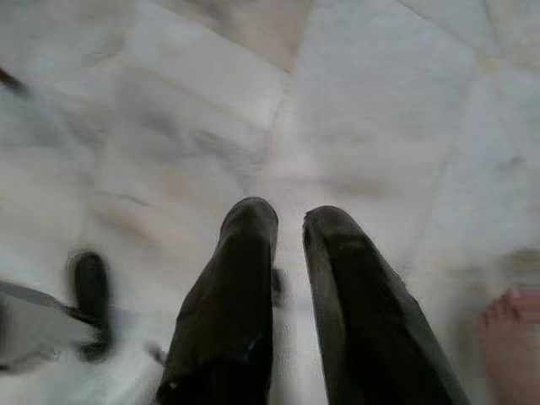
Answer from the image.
What's the distance from my viewpoint to the floor @ (x=379, y=100)?
A: 31.5 cm
B: 64.6 cm
Answer: B
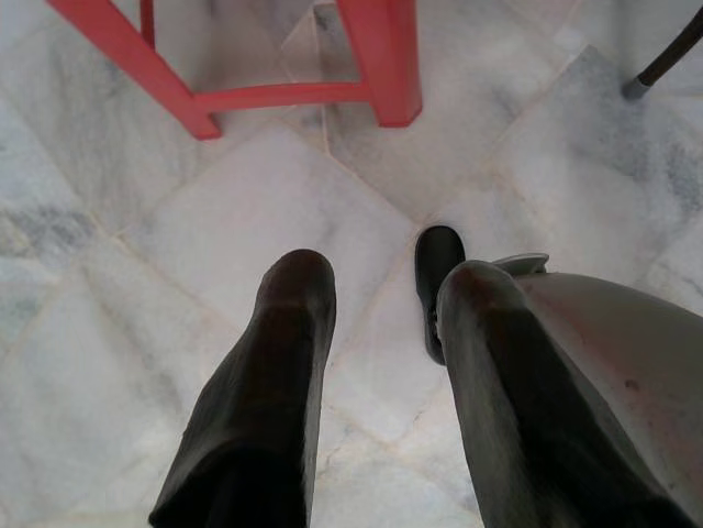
What's the distance from my viewpoint to point (x=568, y=143)?
A: 62.2 cm
B: 194.8 cm
C: 110.1 cm
Answer: A
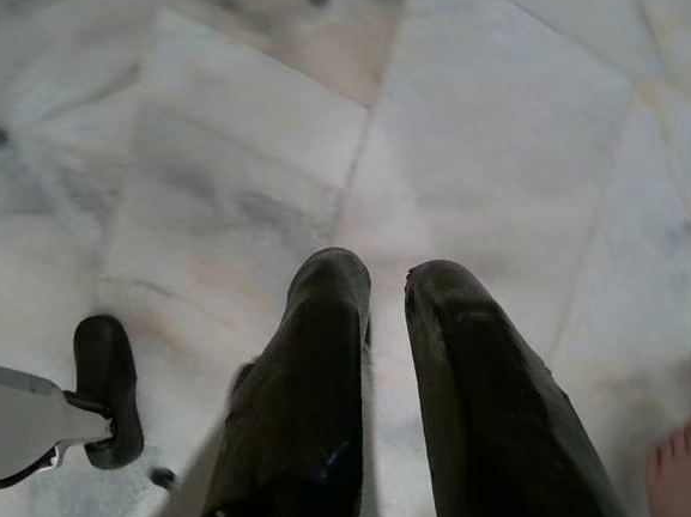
What's the distance from my viewpoint to point (x=479, y=205)?
A: 65.0 cm
B: 30.1 cm
Answer: A
